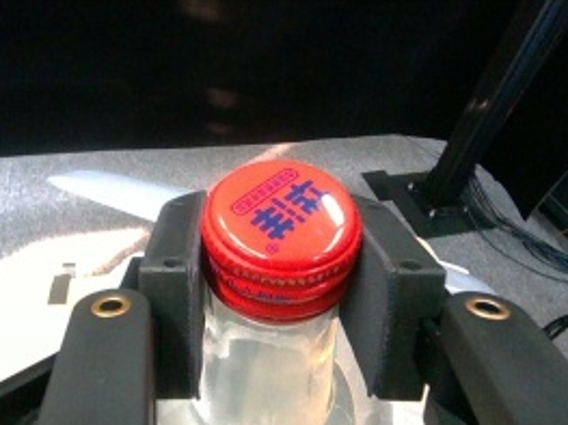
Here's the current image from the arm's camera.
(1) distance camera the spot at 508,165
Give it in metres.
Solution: That's 1.538 m.
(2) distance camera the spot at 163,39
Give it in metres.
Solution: That's 1.161 m.
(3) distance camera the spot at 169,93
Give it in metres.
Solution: That's 1.289 m.
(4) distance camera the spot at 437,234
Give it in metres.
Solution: That's 1.649 m.
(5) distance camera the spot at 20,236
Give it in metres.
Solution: That's 1.326 m.
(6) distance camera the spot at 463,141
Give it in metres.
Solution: That's 1.546 m.
